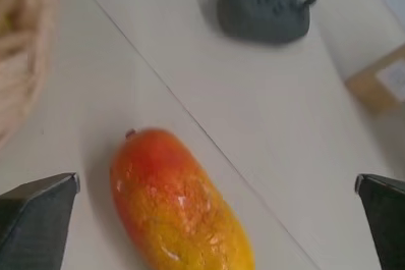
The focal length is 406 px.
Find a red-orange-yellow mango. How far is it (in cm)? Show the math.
Position in the image: (181, 227)
Endpoints: (143, 258), (225, 201)
Size in the image = sqrt((225 - 143)^2 + (258 - 201)^2) = 100 px
Real size: about 5.4 cm
Distance from the camera = focal length * real size / size in the image = 406 * 5.4 / 100 = 21.9 cm
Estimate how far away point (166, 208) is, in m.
0.204
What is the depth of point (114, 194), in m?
0.212
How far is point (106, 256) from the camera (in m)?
0.213
